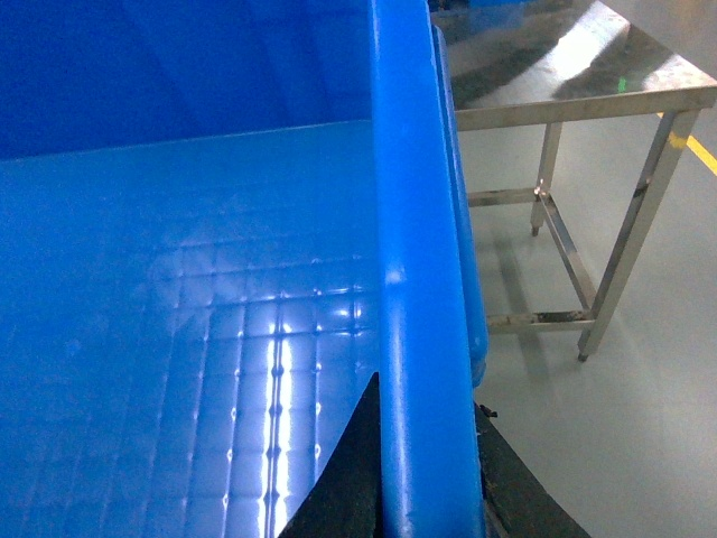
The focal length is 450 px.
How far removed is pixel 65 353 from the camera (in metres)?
0.266

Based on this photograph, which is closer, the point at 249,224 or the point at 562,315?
the point at 249,224

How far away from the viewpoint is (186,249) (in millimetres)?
282

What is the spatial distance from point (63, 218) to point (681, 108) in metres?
0.903

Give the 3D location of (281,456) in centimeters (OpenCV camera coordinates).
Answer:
(-4.2, 9.0, 22.4)

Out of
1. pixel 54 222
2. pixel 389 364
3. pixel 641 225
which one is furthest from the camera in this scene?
pixel 641 225

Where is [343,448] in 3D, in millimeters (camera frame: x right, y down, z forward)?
(-4, 28, 74)

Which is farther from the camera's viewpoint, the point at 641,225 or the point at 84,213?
the point at 641,225

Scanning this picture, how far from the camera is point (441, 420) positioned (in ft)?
0.234

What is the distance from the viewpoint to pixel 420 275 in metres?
0.082

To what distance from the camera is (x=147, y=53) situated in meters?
0.262

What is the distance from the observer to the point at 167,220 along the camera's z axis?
29.4 cm

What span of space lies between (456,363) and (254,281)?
0.691 feet

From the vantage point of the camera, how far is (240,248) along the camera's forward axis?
0.278 metres

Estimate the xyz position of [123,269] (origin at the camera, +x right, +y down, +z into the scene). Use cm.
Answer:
(-15.5, -0.5, 28.5)

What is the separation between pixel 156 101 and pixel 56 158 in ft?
0.342

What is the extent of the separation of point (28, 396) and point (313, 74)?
0.844ft

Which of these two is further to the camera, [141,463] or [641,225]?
[641,225]

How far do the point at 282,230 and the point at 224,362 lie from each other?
0.286 feet

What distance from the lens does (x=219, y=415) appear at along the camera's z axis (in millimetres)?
235

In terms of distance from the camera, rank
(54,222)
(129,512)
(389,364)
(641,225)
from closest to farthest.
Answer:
(389,364) < (129,512) < (54,222) < (641,225)

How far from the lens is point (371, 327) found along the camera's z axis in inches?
10.00

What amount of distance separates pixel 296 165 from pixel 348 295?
3.96 inches
